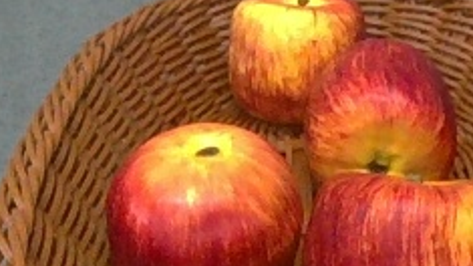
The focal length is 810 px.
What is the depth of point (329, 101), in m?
0.333
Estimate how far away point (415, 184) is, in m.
0.248
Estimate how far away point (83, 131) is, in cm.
33.0
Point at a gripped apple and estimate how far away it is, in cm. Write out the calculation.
Location: (206, 198)
Edges: (107, 233), (298, 233)
Size in the image = 298 - 107 = 191 px
Physical size: about 6.3 cm
Distance from the camera = focal length * physical size / size in the image = 810 * 6.3 / 191 = 26.7 cm
